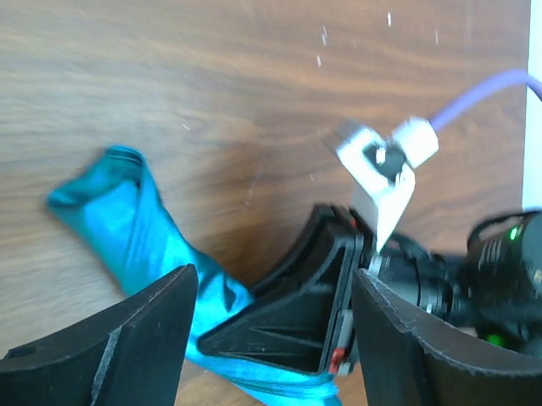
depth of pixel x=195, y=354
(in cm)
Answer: Somewhere near 25.5 cm.
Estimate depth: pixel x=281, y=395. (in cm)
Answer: The depth is 27.2 cm.
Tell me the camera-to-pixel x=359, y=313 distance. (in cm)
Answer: Around 12.9 cm.
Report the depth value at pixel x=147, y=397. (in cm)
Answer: Maybe 9.9 cm.
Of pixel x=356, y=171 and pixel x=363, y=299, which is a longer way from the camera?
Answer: Pixel x=356, y=171 is the more distant one.
